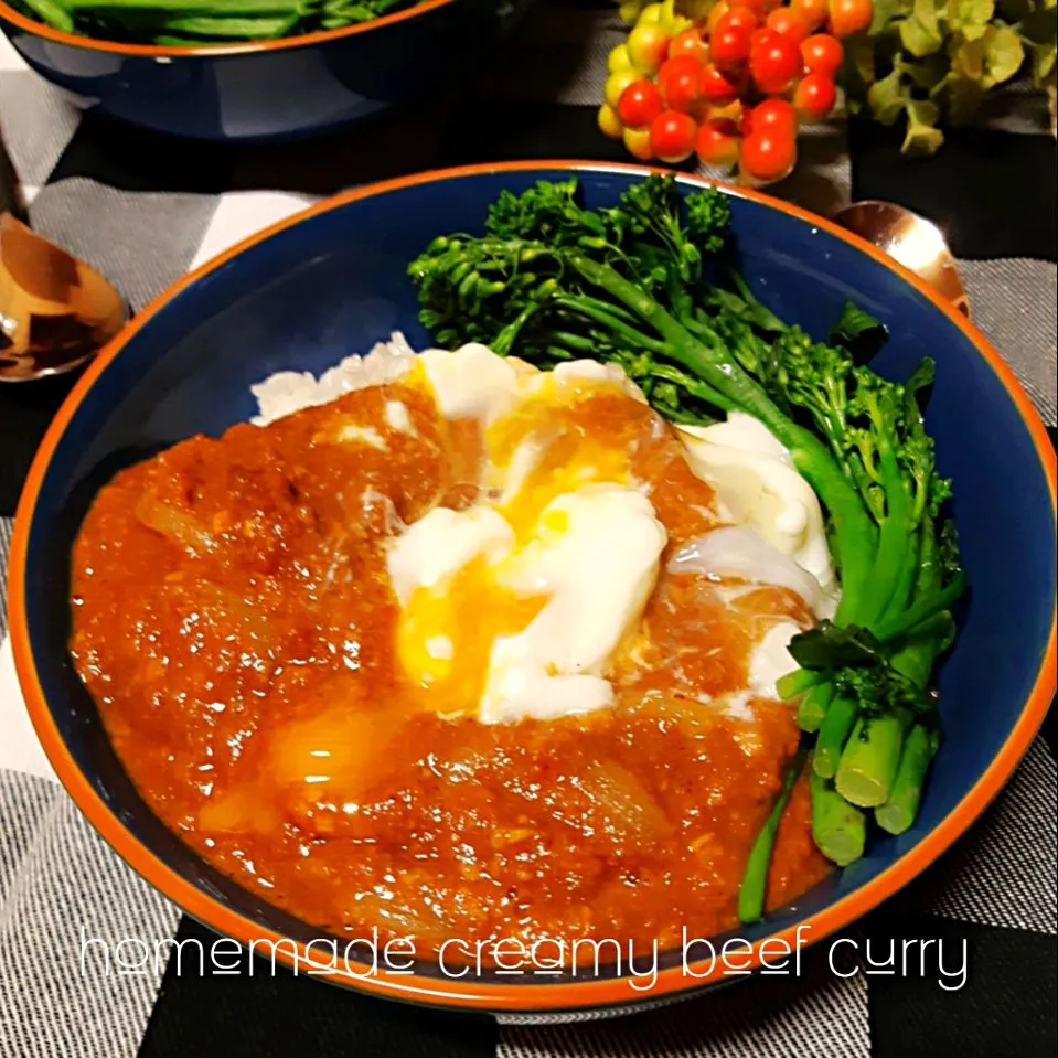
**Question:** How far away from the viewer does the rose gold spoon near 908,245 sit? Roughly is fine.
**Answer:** 39 cm

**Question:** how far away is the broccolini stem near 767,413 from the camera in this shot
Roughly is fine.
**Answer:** 34 cm

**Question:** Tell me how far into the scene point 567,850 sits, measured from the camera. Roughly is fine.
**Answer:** 28 cm

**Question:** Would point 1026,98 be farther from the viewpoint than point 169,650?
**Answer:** Yes

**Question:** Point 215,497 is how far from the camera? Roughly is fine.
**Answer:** 32 cm

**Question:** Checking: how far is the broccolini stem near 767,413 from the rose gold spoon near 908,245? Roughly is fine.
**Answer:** 8 cm

